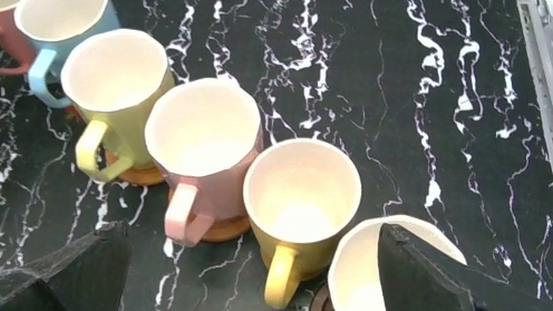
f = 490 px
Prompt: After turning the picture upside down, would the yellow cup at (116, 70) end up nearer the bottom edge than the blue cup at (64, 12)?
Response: no

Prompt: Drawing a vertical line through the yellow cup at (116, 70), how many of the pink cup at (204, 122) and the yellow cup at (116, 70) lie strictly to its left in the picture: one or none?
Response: none

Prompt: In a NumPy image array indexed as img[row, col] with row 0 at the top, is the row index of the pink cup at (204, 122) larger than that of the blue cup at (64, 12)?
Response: yes

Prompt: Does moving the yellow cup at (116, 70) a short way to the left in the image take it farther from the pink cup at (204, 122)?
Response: yes

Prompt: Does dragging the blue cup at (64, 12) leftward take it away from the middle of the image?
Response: yes

